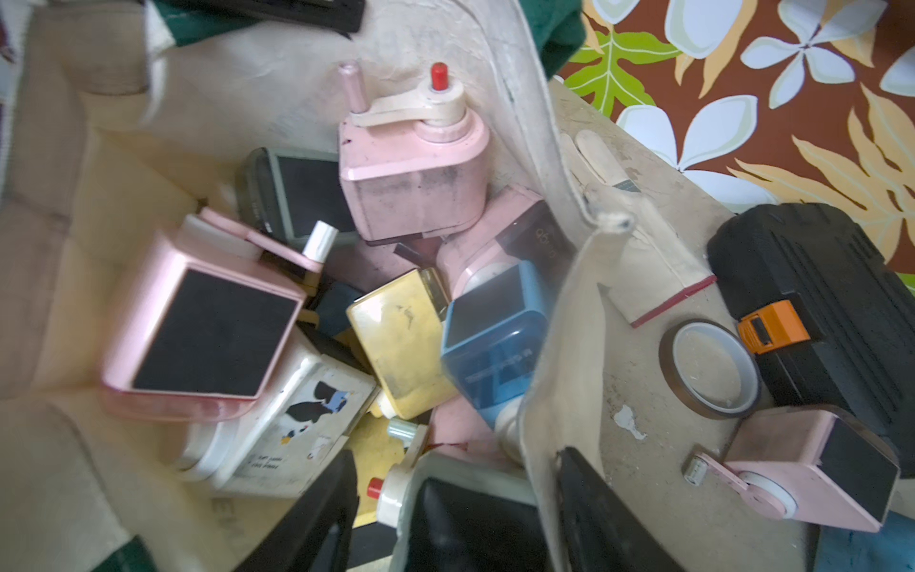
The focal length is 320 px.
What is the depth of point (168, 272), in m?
0.115
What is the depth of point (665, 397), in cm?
30.9
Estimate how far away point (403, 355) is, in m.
0.196
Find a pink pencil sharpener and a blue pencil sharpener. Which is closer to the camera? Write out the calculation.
Pink pencil sharpener: pixel (414, 139), depth ≈ 17.4 cm
Blue pencil sharpener: pixel (497, 320), depth ≈ 15.0 cm
Compare the depths: 15.0 < 17.4
Answer: blue pencil sharpener
